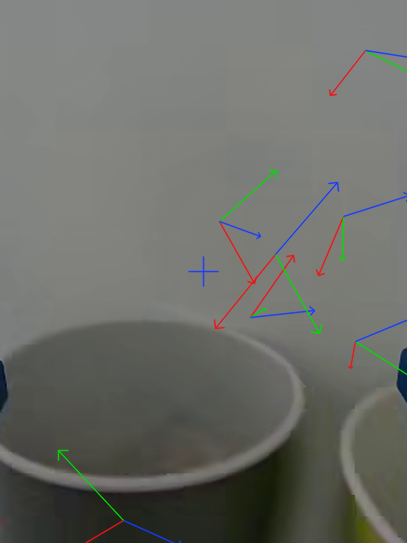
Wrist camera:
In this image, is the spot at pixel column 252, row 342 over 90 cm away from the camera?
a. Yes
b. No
b
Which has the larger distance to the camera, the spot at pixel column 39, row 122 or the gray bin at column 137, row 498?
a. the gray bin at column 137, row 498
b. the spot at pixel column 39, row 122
b
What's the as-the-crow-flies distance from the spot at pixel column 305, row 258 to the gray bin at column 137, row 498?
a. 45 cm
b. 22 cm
b
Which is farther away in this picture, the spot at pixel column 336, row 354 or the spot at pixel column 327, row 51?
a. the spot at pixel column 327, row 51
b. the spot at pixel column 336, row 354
b
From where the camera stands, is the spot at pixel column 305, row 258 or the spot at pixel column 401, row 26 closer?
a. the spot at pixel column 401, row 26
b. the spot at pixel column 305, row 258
a
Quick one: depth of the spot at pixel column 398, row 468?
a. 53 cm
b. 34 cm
b
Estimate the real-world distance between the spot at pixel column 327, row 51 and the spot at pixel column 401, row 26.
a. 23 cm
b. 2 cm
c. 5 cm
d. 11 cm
c
